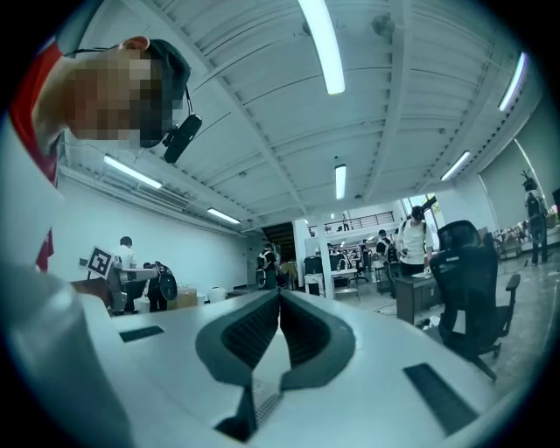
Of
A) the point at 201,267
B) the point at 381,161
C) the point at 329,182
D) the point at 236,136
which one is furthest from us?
the point at 201,267

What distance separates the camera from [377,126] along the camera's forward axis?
151.4 centimetres

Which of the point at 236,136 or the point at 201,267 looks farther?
the point at 201,267

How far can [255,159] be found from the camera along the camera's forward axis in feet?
7.25

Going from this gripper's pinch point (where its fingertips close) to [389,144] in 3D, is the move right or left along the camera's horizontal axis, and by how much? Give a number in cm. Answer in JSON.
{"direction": "right", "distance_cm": 180.0}

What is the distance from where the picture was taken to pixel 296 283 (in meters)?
4.37

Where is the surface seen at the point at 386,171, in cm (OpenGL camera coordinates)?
(253.9, 129.3, -259.0)

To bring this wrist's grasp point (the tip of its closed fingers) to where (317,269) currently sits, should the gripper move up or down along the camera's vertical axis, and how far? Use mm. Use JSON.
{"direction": "down", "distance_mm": 1367}

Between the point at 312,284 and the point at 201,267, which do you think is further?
the point at 201,267

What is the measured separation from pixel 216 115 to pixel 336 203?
12.874ft

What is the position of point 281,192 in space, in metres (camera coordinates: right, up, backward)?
(-0.013, 0.839, -3.384)

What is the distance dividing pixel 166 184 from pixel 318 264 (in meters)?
4.75

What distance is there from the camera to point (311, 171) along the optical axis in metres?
2.63

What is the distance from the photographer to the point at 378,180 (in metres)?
2.96

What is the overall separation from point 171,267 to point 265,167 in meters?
3.69

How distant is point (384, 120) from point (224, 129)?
240.4 centimetres

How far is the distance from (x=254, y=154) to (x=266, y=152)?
1.155 feet

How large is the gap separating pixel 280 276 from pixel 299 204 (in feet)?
7.82

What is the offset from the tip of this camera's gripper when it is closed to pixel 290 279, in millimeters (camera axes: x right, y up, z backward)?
(308, -1747, -4055)

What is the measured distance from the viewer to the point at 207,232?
442.2cm

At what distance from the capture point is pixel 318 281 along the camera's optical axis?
3.34 metres

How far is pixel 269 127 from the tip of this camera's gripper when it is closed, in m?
2.11

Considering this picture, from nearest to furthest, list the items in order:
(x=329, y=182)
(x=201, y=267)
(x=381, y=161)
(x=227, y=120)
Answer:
(x=227, y=120) → (x=381, y=161) → (x=329, y=182) → (x=201, y=267)

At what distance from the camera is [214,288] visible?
13.154ft

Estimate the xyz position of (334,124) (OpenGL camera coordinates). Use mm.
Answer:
(776, 1476, -1589)

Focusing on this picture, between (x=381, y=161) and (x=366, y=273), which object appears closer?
(x=381, y=161)

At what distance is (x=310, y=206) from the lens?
4.24 metres
